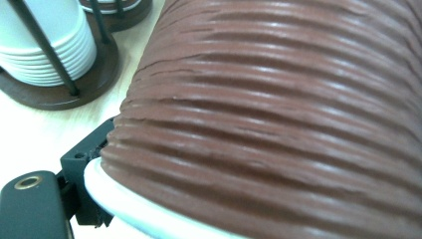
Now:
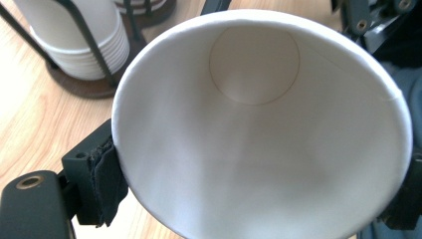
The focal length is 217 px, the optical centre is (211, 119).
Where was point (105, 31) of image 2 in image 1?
[62, 29]
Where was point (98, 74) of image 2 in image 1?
[54, 79]
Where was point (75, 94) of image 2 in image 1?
[25, 104]
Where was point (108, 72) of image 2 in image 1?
[68, 77]
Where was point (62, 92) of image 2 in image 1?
[8, 101]
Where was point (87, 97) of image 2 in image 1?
[40, 107]
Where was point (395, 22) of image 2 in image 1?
moved
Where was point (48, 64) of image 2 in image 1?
out of view
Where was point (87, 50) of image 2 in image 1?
[37, 50]
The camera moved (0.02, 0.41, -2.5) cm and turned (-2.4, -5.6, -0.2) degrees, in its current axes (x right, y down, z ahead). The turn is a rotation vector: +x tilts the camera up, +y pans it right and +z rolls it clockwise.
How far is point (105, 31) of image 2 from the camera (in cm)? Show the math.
In image 1: (62, 29)
Lens distortion: small
Without the rotation = (62, 29) rotated by (2.4, 5.6, 0.2) degrees = (89, 23)
Shift in x = 89 - 105 = -16 px
Pixels from centre = 89 - 211 = -122 px
Depth = (focal length × move right - pixels from centre × move ahead) / shift = (217 × 0.02 - (-122) × (-2.5)) / (-16) = (4.34 - 305) / (-16) = -300.66 / (-16) = 18.8 cm
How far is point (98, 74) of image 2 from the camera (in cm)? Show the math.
In image 1: (54, 79)
Lens distortion: small
Without the rotation = (54, 79) rotated by (2.4, 5.6, 0.2) degrees = (83, 72)
Shift in x = 83 - 98 = -15 px
Pixels from centre = 83 - 211 = -128 px
Depth = (focal length × move right - pixels from centre × move ahead) / shift = (217 × 0.02 - (-128) × (-2.5)) / (-15) = (4.34 - 320) / (-15) = -315.66 / (-15) = 21.0 cm
